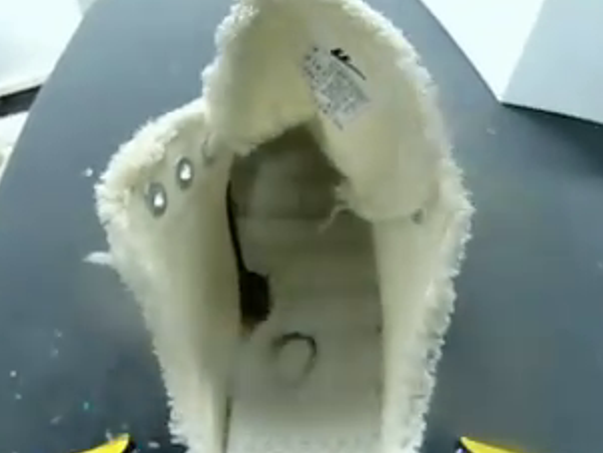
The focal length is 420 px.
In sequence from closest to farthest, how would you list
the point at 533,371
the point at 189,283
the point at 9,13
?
the point at 189,283, the point at 533,371, the point at 9,13

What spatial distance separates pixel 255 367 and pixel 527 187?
220mm

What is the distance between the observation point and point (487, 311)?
0.20m

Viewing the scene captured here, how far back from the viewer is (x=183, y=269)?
13.0cm

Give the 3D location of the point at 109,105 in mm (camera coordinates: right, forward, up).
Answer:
(-142, 287, 96)

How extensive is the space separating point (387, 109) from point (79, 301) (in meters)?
0.17

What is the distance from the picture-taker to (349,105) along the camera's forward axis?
0.14 meters

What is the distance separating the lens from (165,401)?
0.536ft

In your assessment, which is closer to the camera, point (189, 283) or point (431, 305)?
point (431, 305)

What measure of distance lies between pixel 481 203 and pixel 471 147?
0.05 metres

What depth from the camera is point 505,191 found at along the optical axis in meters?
0.26

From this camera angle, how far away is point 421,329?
10.8 cm

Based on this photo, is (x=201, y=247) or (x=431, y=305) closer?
(x=431, y=305)

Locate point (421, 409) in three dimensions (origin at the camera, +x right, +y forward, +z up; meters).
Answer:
(0.036, 0.112, -0.053)

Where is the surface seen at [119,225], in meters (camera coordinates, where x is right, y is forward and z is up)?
(-0.047, 0.104, 0.001)

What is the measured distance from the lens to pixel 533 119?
0.32 m

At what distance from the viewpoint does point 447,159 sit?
107mm

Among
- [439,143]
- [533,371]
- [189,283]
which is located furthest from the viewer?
[533,371]

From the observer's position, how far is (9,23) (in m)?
1.22

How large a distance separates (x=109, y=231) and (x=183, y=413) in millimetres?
55

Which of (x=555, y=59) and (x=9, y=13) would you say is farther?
(x=9, y=13)

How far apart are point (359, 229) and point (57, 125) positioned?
0.771 ft

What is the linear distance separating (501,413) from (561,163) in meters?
0.21
